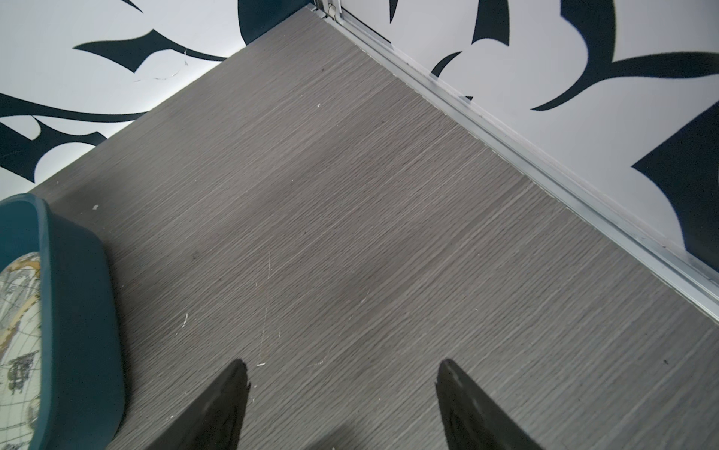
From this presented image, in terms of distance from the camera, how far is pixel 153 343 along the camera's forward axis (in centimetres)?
23.8

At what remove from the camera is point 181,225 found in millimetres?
286

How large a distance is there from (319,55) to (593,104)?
0.32 metres

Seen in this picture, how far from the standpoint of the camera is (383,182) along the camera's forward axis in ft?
0.85

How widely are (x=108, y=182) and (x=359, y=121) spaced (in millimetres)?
344

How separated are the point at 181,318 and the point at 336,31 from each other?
1.318ft

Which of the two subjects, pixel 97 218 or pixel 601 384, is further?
pixel 97 218

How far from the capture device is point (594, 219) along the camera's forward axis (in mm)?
219

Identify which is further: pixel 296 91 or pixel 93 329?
pixel 296 91

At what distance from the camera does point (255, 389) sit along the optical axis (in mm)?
206

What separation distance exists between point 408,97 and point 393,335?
24.5 centimetres

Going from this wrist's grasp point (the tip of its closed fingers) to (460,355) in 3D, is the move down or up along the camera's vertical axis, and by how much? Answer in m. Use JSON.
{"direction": "down", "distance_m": 0.039}

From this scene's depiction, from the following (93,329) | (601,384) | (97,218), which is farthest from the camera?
(97,218)

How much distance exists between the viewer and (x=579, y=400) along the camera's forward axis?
0.17 metres

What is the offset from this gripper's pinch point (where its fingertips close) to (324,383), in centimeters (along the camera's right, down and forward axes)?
(-1.8, 6.4, 10.3)

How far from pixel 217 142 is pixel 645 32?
40.4cm

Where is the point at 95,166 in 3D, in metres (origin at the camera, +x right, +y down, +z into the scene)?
(-0.360, -0.082, 0.360)

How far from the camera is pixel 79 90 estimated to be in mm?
347

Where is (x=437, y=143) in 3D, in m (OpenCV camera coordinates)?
(0.096, -0.083, 0.265)

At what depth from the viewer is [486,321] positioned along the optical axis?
194 millimetres

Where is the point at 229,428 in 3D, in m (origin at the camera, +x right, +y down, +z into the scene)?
(-0.037, 0.060, 0.080)

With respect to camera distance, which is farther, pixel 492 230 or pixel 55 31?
pixel 55 31

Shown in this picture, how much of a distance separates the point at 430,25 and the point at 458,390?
374mm

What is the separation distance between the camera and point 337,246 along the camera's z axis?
0.24 m

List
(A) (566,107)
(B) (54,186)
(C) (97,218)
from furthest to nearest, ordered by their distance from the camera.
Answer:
(B) (54,186)
(C) (97,218)
(A) (566,107)

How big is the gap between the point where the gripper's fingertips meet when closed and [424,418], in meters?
0.12

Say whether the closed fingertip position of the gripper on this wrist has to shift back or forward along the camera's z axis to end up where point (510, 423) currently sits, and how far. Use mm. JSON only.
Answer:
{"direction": "back", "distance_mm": 32}
